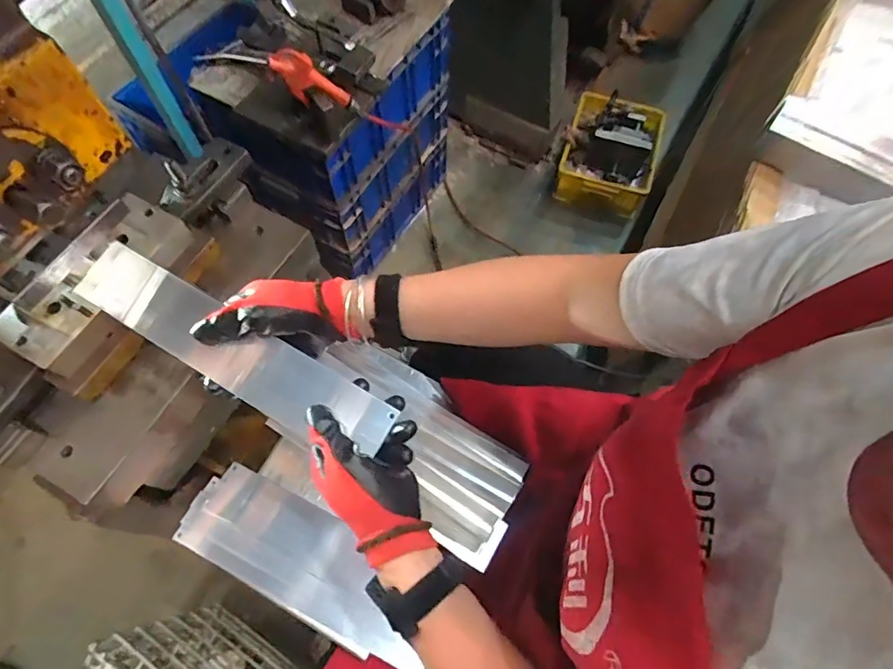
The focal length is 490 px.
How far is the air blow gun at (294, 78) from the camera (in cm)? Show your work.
Edge pixels: (212, 53), (359, 108)
Actual size ≈ 24.8 cm
Apparent size = √((359 − 212)² + (108 − 53)²) = 157 px
Depth = focal length × actual size / apparent size = 490 × 24.8 / 157 = 77.4 cm
